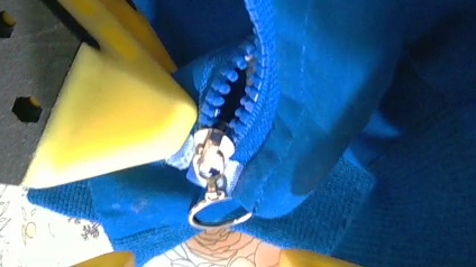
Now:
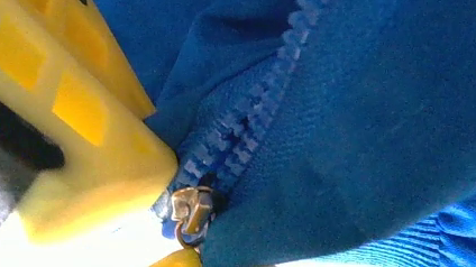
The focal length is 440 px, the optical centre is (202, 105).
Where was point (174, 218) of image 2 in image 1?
moved
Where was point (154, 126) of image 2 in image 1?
moved
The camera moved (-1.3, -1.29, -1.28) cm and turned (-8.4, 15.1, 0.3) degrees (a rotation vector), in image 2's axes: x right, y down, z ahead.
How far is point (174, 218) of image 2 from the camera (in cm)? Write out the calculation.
Same point in image 1: it moved, so can't triangulate
Depth ≈ 8.9 cm
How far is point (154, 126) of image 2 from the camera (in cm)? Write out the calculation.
Same point in image 1: it moved, so can't triangulate
Depth ≈ 9.4 cm
